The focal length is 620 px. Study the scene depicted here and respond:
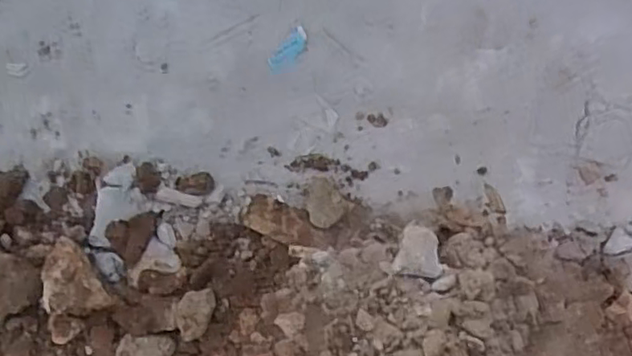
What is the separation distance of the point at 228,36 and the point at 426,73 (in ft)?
1.265

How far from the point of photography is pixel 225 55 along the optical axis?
1.172m

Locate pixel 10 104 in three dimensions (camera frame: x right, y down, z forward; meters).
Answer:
(-0.556, -0.134, 1.123)

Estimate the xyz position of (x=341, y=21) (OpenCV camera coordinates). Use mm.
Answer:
(51, -308, 1208)

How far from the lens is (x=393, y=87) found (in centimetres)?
115.9

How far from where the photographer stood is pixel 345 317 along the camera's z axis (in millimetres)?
743

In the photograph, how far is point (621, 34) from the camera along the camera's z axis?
1.152 m

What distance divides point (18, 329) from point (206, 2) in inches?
26.72

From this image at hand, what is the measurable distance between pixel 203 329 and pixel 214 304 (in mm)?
43

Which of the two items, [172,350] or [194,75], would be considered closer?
[172,350]

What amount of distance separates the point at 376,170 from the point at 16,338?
2.212ft

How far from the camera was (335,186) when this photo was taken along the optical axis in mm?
1129

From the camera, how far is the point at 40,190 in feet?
3.563

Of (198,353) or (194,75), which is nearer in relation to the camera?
(198,353)

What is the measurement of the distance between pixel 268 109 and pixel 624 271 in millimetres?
694

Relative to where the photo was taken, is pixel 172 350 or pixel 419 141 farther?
pixel 419 141

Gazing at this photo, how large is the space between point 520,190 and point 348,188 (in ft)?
1.017

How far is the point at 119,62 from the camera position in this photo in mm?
1158

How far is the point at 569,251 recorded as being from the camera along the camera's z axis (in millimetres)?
1081

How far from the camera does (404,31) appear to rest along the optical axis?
1196mm

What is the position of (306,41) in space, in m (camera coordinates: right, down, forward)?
(-0.018, -0.261, 1.178)
